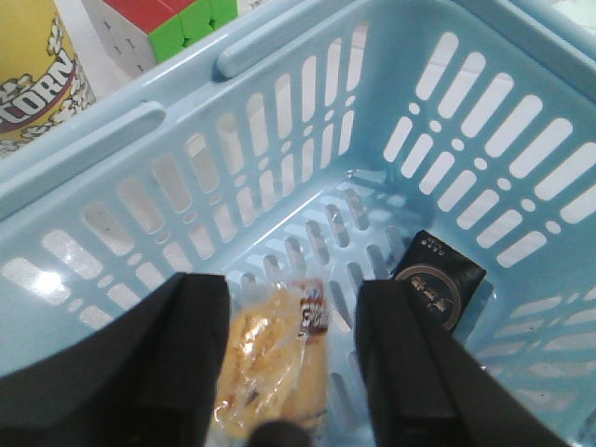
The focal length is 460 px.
Question: Checking: how far is the point at [502, 382] from my camera right now? (in cm)
Answer: 24.7 cm.

Question: The point at [266, 189] from the point at [213, 345], distance? (in cm)
Answer: 22.7 cm.

Question: Which is further off, the point at [266, 189] or the point at [62, 196]?
Answer: The point at [266, 189].

Question: The point at [578, 84] or the point at [213, 345]: which one is nearer the camera?
Answer: The point at [213, 345].

Question: Estimate how far from the lens the point at [323, 317] is. (in cm)
Answer: 29.2 cm.

Question: What's the distance between the point at [270, 247] and the point at [323, 317]? (in cm)
Answer: 8.4 cm.

